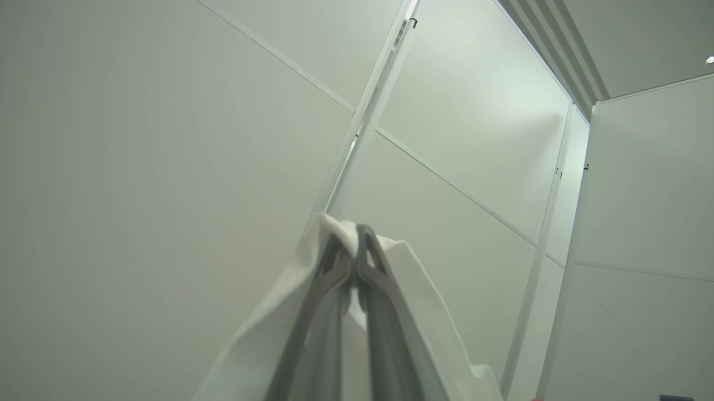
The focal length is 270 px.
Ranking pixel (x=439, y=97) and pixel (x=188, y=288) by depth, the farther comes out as pixel (x=439, y=97).
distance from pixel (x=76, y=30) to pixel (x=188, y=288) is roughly 16.6 inches
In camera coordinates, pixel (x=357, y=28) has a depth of 21.8 inches.
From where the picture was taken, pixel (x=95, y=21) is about 14.8 inches away.
